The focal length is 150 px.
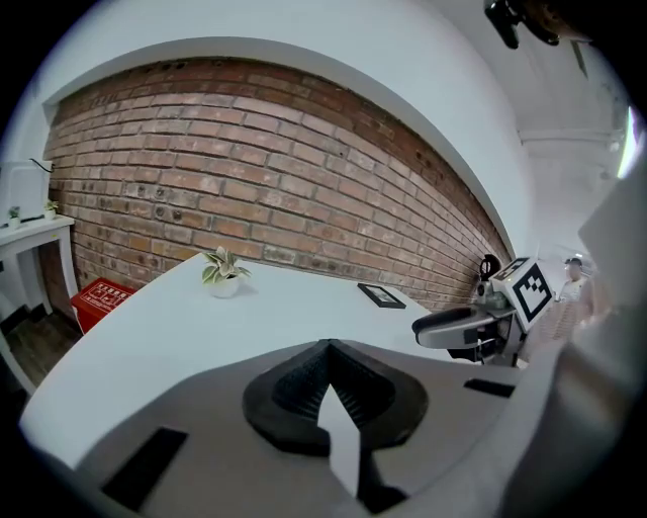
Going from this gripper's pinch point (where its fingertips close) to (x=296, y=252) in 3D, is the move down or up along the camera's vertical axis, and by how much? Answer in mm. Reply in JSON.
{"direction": "up", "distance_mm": 80}

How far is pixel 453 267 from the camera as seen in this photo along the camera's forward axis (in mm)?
819

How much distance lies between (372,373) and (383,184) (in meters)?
0.62

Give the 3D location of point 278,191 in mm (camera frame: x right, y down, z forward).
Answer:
(-145, -215, 442)

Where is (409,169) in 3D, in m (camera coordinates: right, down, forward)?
(0.364, -0.390, 0.547)

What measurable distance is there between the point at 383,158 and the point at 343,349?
64.9 cm

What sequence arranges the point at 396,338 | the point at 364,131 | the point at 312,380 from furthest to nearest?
the point at 364,131, the point at 396,338, the point at 312,380

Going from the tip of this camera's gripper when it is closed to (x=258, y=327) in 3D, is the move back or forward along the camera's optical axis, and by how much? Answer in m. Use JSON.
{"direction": "forward", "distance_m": 0.107}

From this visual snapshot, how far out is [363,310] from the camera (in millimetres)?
380

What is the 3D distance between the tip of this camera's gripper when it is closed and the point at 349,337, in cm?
17.8

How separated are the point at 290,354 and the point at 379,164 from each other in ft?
2.10

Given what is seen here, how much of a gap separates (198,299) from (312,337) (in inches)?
8.26

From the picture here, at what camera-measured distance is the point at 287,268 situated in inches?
20.39

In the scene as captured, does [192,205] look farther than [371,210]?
No

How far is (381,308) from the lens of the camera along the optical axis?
0.42 metres

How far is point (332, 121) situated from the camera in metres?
0.42

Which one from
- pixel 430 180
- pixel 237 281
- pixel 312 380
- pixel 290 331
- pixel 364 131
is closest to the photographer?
pixel 312 380

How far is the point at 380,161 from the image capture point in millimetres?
504

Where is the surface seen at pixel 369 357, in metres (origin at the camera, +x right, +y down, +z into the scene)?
(0.026, 0.058, 0.079)

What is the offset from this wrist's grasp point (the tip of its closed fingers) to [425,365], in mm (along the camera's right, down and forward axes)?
(45, 3, -47)

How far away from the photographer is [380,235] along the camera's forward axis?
23.22 inches

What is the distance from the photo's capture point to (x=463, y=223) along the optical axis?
74.7cm

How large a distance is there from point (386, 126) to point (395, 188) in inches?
10.21

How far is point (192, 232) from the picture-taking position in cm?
39.3

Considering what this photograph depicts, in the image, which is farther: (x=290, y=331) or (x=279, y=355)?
(x=290, y=331)

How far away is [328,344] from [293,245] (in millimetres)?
432

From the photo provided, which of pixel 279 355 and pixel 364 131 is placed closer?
pixel 279 355
